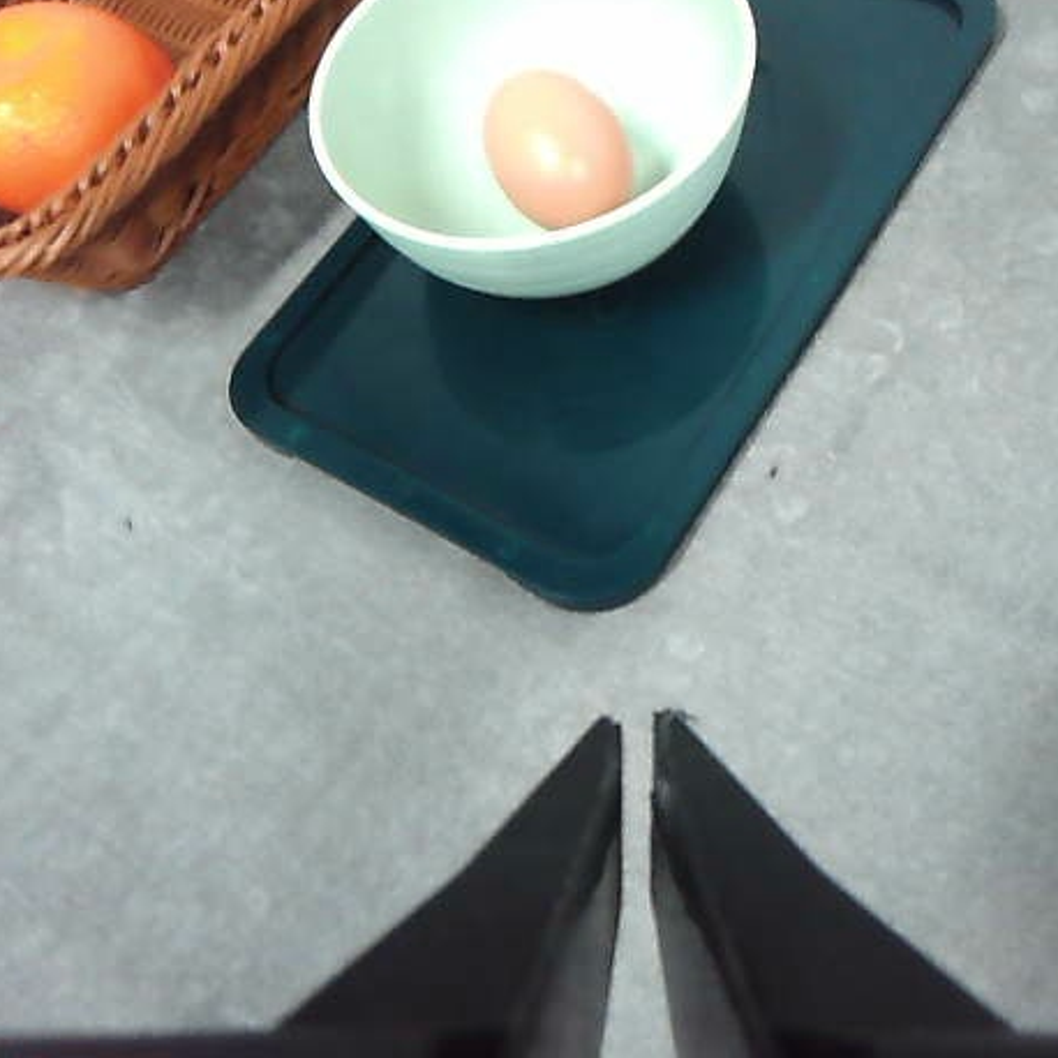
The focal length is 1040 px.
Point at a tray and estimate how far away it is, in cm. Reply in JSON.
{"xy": [636, 389], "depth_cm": 32.4}
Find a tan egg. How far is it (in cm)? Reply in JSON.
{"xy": [557, 148], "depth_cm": 31.5}
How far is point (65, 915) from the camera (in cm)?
28.4
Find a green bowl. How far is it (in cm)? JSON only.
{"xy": [430, 183], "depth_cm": 33.4}
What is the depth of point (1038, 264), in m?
0.325
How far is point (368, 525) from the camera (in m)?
0.321
